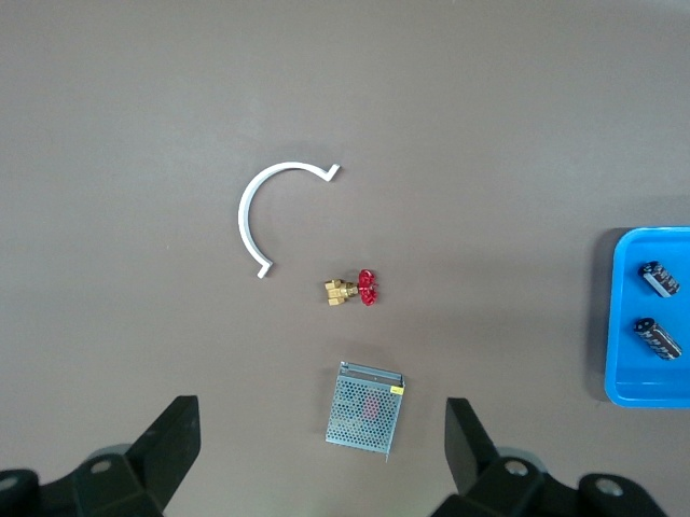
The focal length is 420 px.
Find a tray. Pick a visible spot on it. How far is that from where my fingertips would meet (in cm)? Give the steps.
Where the fingertips would meet: pixel (322, 420), depth: about 16.4 cm
Tray: pixel (640, 379), depth: about 62.6 cm
Forward = object depth - fingertip depth = 62.6 - 16.4 = 46.2 cm
Right of the fingertips: about 45.2 cm
Down from the fingertips: about 11.4 cm
Distance = sqrt(forward^2 + right^2 + down^2) = sqrt(46.2^2 + 45.2^2 + 11.4^2) = 65.6 cm
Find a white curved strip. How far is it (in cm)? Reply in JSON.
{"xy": [243, 214], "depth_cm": 61.1}
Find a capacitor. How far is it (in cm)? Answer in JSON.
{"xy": [648, 329], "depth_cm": 58.8}
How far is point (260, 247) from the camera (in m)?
0.635
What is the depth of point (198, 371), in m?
0.670
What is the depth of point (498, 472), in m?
0.104
